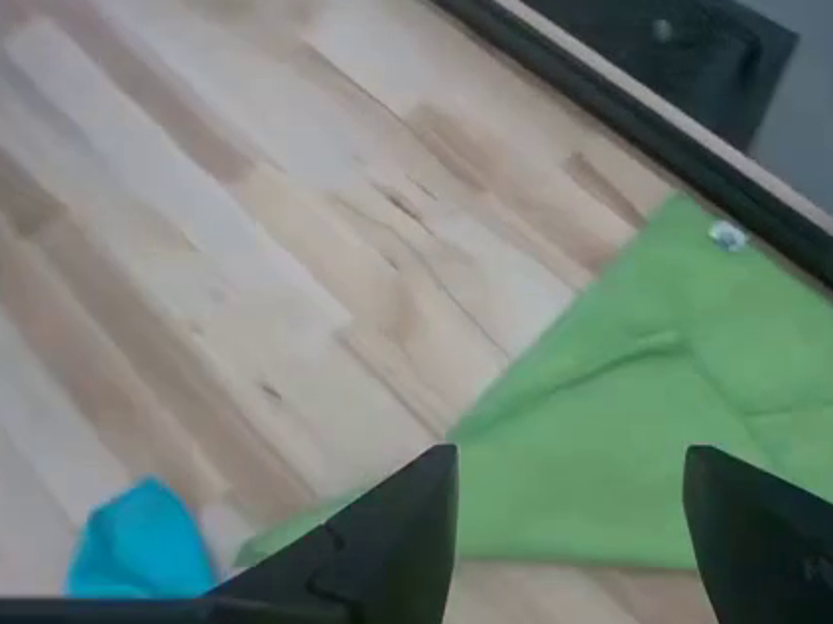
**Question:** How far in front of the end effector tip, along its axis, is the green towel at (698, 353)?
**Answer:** Something like 0.281 m.

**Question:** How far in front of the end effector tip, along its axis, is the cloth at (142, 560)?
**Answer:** Something like 0.218 m.

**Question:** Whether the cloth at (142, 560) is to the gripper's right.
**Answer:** no

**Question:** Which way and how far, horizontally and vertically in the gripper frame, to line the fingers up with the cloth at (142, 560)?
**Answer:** It's 0.231 m left and 0.192 m down in the gripper's frame.

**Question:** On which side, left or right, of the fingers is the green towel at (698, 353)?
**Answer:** Looks like right.

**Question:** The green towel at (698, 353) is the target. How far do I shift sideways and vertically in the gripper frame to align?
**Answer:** Go 0.108 m right and 0.082 m down.

